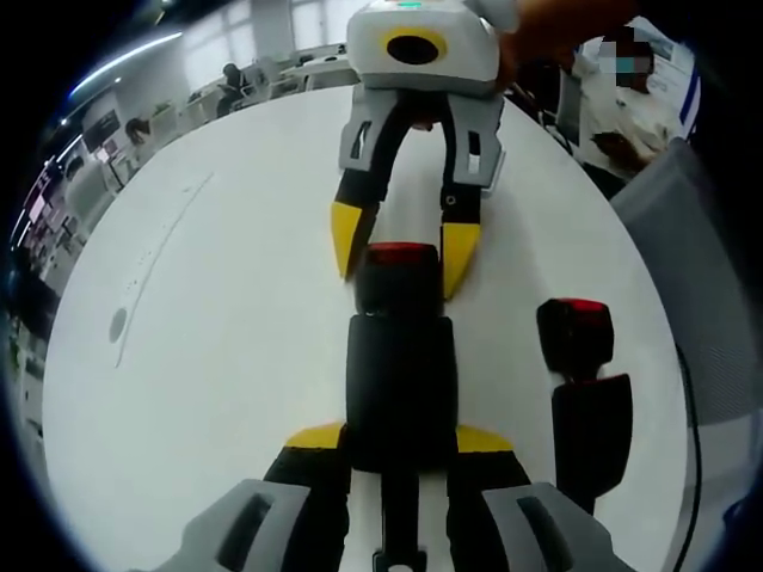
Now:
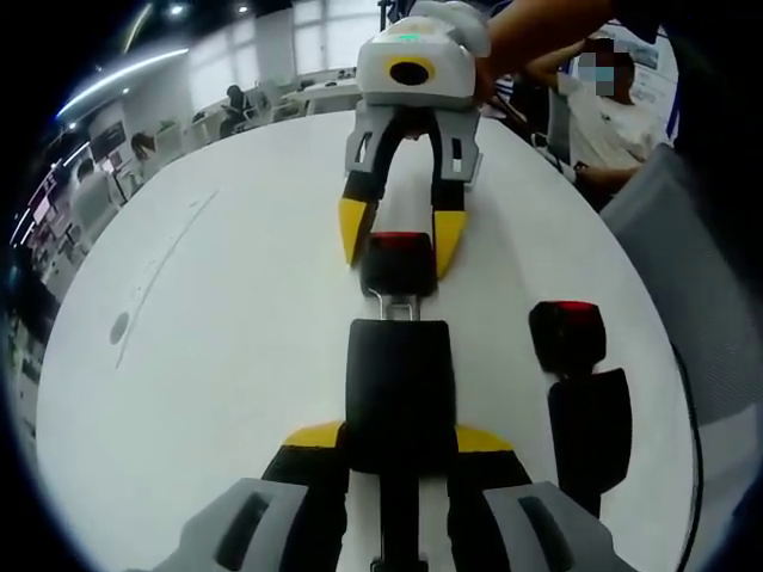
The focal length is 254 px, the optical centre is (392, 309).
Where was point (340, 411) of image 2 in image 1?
[341, 411]
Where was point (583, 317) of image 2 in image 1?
[593, 317]
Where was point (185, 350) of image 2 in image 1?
[183, 347]
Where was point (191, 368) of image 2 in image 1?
[190, 366]
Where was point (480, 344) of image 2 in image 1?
[486, 341]
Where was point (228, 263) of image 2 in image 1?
[223, 252]
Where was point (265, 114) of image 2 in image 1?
[263, 90]
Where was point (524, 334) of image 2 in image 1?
[532, 332]
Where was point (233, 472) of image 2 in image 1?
[237, 472]
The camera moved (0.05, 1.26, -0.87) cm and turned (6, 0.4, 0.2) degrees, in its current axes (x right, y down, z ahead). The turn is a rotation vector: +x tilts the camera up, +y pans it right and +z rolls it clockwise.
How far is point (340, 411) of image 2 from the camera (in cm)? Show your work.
Match in image 1: (341, 411)
Lens distortion: too large to triangulate
Depth by eye ≈ 13.0 cm
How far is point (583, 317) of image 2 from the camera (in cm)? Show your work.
Match in image 1: (593, 317)
Lens distortion: too large to triangulate
Depth by eye ≈ 13.1 cm
